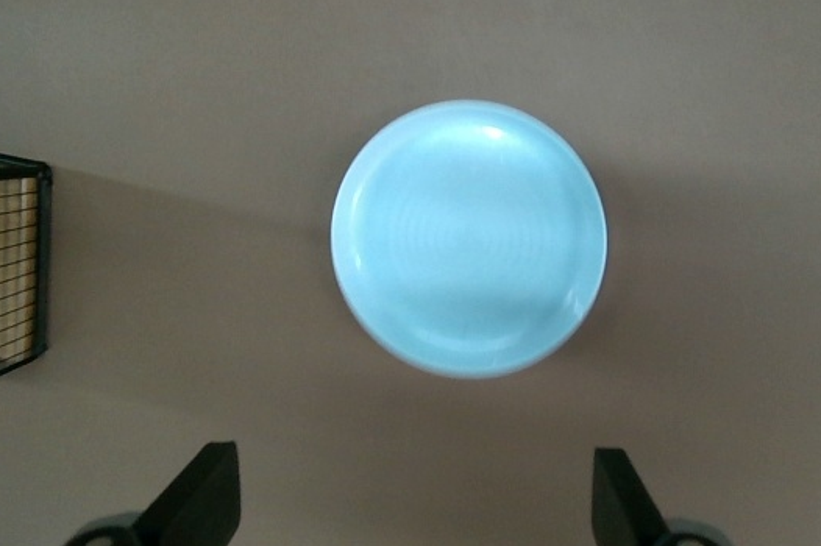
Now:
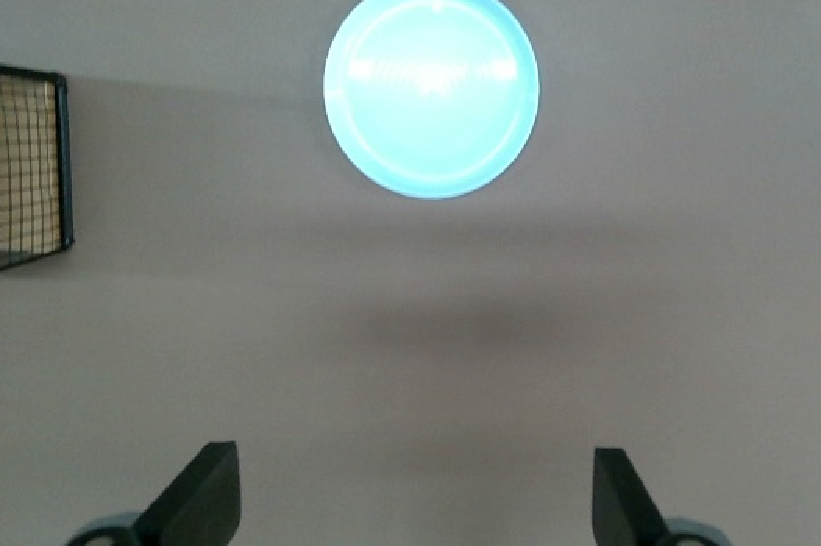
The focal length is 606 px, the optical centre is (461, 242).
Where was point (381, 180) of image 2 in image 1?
[392, 341]
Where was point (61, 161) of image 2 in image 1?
[39, 261]
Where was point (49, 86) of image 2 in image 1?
[30, 180]
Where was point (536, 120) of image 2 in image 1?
[598, 293]
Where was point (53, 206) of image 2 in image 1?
[26, 312]
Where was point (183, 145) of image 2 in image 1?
[171, 262]
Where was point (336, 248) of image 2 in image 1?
[332, 404]
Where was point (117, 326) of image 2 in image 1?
[85, 446]
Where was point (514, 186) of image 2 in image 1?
[557, 367]
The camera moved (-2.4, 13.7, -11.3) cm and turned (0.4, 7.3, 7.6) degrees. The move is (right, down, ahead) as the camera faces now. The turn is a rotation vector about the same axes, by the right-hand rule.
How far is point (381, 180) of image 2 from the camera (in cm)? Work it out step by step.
Match in image 1: (392, 341)
Lens distortion: small
Without the rotation = (392, 341) rotated by (-0.4, -7.3, -7.6) degrees = (327, 361)
Parallax in y = 361 − 180 = 181 px
Pixels from centre = 361 − 242 = 119 px
Depth = (focal length × move down − pixels from centre × move ahead) ÷ parallax = (606 × 13.7 − 119 × (-11.3)) ÷ 181 = (8302.2 − (-1344.7)) ÷ 181 = 9646.9 ÷ 181 = 53.3 cm
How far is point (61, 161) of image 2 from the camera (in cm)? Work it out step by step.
Match in image 1: (39, 261)
Lens distortion: small
Without the rotation = (39, 261) rotated by (-0.4, -7.3, -7.6) degrees = (-80, 335)
Parallax in y = 335 − 161 = 174 px
Pixels from centre = 335 − 242 = 93 px
Depth = (focal length × move down − pixels from centre × move ahead) ÷ parallax = (606 × 13.7 − 93 × (-11.3)) ÷ 174 = (8302.2 − (-1050.9)) ÷ 174 = 9353.1 ÷ 174 = 53.8 cm
